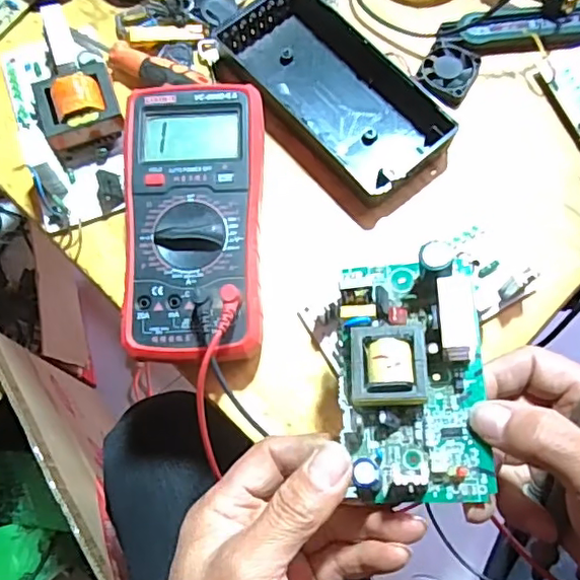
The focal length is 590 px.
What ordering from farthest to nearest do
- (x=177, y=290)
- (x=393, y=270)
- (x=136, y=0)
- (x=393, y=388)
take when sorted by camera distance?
(x=136, y=0), (x=177, y=290), (x=393, y=270), (x=393, y=388)

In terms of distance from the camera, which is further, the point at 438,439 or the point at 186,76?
the point at 186,76

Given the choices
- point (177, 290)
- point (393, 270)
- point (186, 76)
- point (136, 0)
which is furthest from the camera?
point (136, 0)

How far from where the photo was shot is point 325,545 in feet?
0.98

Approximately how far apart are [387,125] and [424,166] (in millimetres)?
44

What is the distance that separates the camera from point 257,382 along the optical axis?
391 millimetres

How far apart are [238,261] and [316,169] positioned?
0.11 meters

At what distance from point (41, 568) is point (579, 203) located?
708 mm

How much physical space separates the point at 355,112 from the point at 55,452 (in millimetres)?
420

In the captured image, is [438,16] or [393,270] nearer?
[393,270]

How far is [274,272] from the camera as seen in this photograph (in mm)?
412

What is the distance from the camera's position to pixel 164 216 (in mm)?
383

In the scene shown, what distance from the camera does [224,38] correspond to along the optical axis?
45.3 centimetres

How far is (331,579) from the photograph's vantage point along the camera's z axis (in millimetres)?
291

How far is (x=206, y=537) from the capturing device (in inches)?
10.45

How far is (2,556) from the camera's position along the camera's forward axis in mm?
734

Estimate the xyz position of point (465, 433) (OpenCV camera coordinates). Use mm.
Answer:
(84, 69, 281)

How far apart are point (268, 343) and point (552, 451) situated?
0.653 ft

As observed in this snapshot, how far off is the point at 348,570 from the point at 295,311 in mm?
170

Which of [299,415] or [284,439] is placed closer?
[284,439]

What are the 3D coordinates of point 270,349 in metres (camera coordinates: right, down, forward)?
(-0.013, 0.040, 0.397)

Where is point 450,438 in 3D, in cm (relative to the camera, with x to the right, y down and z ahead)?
(7.7, 7.1, 28.2)

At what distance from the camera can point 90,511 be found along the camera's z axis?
1.798ft
